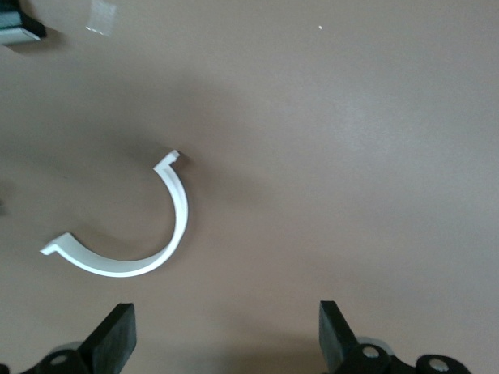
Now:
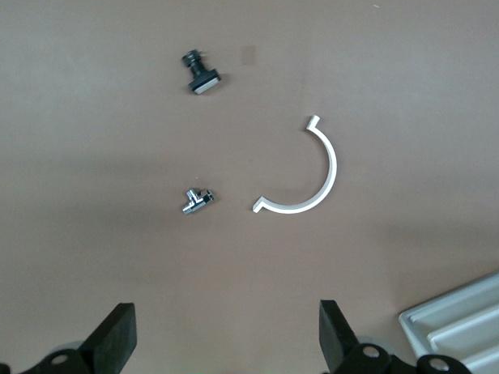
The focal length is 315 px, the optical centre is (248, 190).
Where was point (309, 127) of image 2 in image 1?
[156, 167]
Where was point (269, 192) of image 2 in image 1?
[82, 229]
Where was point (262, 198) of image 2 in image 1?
[67, 235]
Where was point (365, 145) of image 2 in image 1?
[238, 218]
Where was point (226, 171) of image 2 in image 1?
[24, 178]
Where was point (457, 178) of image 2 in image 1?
[342, 302]
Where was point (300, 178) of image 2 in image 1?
[132, 228]
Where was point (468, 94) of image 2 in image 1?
[397, 204]
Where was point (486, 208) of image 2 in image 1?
hidden
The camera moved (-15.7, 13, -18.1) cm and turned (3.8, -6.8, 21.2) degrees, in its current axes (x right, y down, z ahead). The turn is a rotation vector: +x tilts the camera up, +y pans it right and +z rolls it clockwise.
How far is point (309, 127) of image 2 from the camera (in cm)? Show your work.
In image 1: (156, 167)
Lens distortion: small
Without the rotation = (156, 167) rotated by (-3.8, 6.8, -21.2) degrees = (196, 215)
Shift in x = 196 - 309 = -113 px
Pixels from centre = 196 - 248 = -52 px
Depth = (focal length * move right - pixels from centre * move ahead) / shift = (315 * (-15.7) - (-52) * (-18.1)) / (-113) = (-4945.5 - 941.2) / (-113) = -5886.7 / (-113) = 52.1 cm
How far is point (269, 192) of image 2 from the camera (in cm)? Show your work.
In image 1: (82, 229)
Lens distortion: small
Without the rotation = (82, 229) rotated by (-3.8, 6.8, -21.2) degrees = (152, 297)
Shift in x = 152 - 269 = -117 px
Pixels from centre = 152 - 248 = -96 px
Depth = (focal length * move right - pixels from centre * move ahead) / shift = (315 * (-15.7) - (-96) * (-18.1)) / (-117) = (-4945.5 - 1737.6) / (-117) = -6683.1 / (-117) = 57.1 cm
